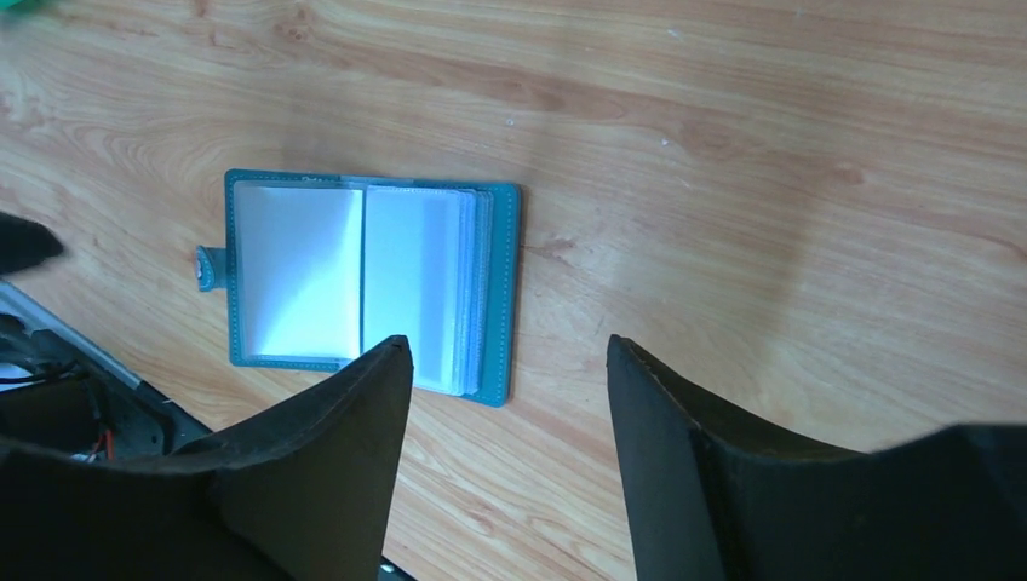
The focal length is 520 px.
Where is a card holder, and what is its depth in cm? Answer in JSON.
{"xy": [383, 253], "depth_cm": 25.4}
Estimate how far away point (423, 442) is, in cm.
27.6
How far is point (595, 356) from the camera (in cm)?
22.5
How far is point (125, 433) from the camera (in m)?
0.404
